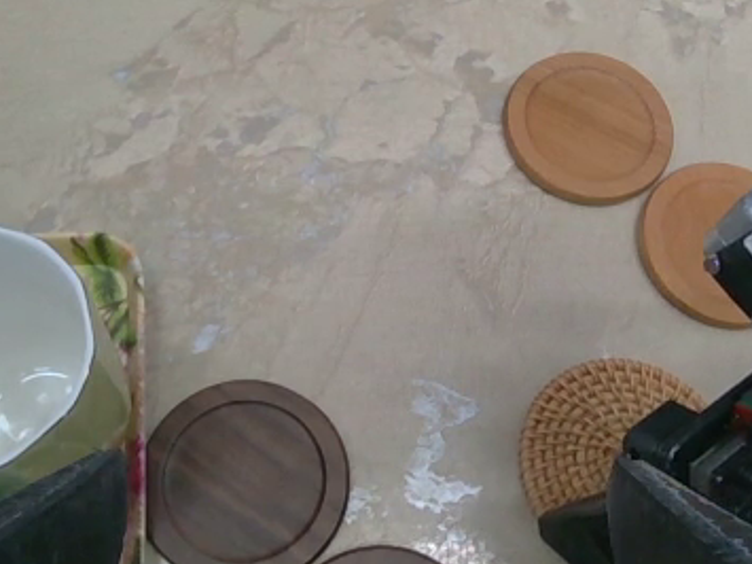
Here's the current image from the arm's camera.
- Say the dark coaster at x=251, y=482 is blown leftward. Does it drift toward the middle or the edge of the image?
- The edge.
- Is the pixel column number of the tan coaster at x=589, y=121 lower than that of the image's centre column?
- No.
